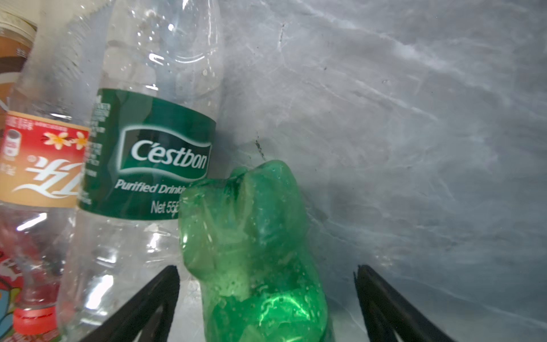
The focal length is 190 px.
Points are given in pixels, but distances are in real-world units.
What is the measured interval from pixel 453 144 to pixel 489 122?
0.069 ft

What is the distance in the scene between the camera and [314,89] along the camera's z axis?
5.19 inches

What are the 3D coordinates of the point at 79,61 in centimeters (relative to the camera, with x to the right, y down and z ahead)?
(-17.3, -9.1, 17.7)

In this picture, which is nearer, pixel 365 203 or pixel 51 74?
pixel 365 203

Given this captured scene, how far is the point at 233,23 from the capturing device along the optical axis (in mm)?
147

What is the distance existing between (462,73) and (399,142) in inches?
2.04

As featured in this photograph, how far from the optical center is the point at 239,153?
141 mm

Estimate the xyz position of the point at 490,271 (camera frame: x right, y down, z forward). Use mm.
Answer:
(125, 55, 107)

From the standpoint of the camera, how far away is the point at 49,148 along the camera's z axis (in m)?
0.103

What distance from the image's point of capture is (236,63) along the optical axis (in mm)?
145

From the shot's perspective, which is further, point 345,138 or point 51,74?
point 51,74

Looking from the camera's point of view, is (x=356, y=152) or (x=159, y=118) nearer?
(x=159, y=118)

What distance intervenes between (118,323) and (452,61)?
199 mm

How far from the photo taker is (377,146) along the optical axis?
12.2 cm

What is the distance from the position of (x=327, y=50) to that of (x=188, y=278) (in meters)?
0.183

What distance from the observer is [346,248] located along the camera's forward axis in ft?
0.404

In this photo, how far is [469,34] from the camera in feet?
0.377
